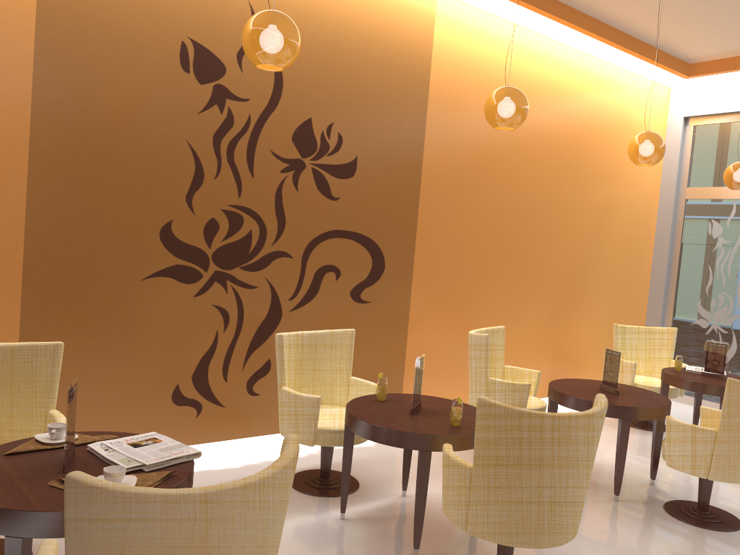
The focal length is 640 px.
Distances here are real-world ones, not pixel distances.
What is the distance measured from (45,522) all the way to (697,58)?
765 cm

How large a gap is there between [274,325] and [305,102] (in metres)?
1.72

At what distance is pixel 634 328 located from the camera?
6934mm

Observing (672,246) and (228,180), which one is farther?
(672,246)

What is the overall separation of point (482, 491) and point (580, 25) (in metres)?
4.89

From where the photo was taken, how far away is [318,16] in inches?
192

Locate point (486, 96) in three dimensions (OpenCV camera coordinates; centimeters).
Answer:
(110, -171, 606)

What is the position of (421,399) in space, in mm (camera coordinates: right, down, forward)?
(333, 785, 4132)

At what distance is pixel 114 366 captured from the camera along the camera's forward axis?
4.21 m

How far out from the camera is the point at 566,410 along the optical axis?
6.98 meters

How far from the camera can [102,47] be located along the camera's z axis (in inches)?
157

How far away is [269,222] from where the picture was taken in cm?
480

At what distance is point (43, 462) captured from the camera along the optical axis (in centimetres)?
257

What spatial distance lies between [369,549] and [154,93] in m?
3.12

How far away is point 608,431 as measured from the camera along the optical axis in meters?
6.30

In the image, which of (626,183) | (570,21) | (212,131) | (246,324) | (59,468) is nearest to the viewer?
(59,468)

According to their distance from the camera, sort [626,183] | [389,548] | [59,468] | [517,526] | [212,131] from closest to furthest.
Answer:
1. [59,468]
2. [517,526]
3. [389,548]
4. [212,131]
5. [626,183]

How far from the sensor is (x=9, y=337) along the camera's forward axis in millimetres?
3823

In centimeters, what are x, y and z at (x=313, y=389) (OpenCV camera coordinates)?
(-40, 80, 460)

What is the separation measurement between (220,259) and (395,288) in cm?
166

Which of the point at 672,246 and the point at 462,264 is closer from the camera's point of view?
the point at 462,264

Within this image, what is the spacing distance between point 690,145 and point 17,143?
7336 millimetres

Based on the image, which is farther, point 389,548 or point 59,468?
point 389,548
